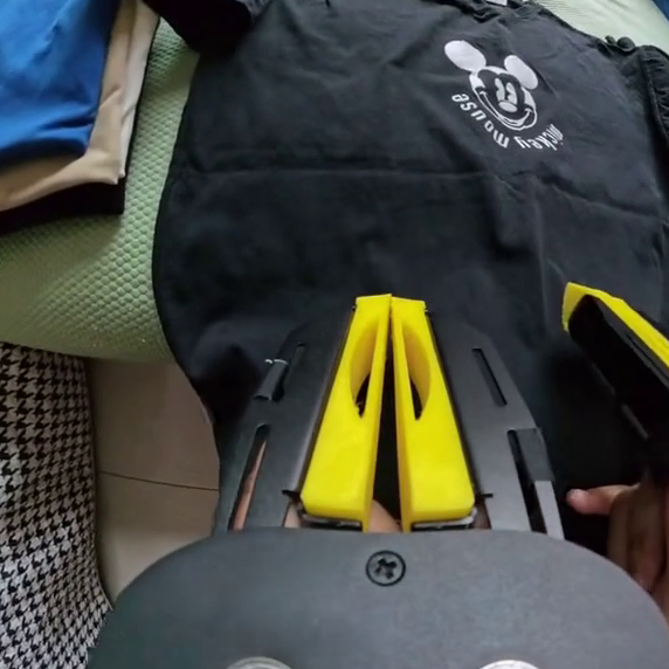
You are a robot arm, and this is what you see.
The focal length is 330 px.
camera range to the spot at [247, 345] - 18.4 centimeters
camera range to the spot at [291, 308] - 19.0 centimeters
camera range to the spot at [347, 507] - 6.4 centimeters
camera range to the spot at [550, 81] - 21.8 centimeters
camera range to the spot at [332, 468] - 7.1 centimeters
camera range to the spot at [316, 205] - 19.4 centimeters
